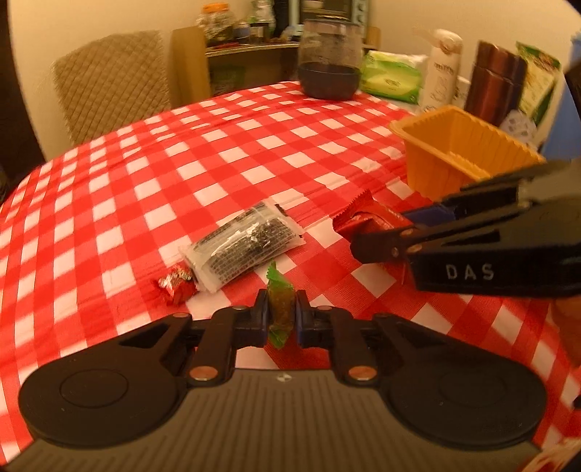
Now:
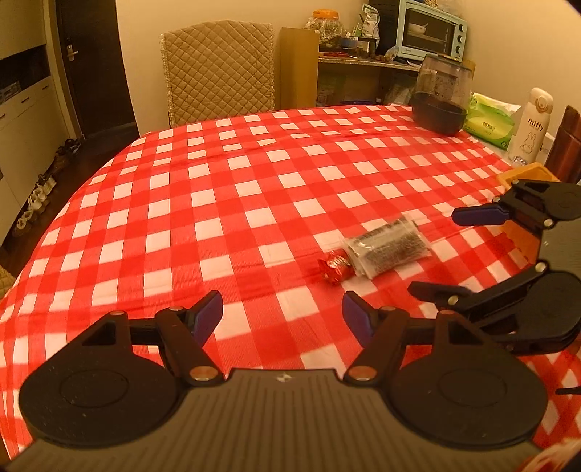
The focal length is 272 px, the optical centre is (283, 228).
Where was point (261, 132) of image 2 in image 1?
[130, 143]
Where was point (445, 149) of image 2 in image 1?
[338, 113]
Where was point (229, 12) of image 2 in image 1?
[119, 26]
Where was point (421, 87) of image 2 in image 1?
[304, 55]
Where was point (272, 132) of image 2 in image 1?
[141, 140]
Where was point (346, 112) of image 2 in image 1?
[225, 100]
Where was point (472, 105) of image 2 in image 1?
[369, 63]
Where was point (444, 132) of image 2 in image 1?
[338, 97]
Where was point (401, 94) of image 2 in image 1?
hidden
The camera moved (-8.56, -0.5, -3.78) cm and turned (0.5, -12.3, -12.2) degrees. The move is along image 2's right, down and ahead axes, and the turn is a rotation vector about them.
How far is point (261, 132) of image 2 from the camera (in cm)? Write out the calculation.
In image 1: (130, 143)
Lens distortion: too large to triangulate
Depth by eye ≈ 42.7 cm
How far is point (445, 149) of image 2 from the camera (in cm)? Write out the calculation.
In image 1: (338, 113)
Lens distortion: too large to triangulate
Depth by eye ≈ 41.2 cm
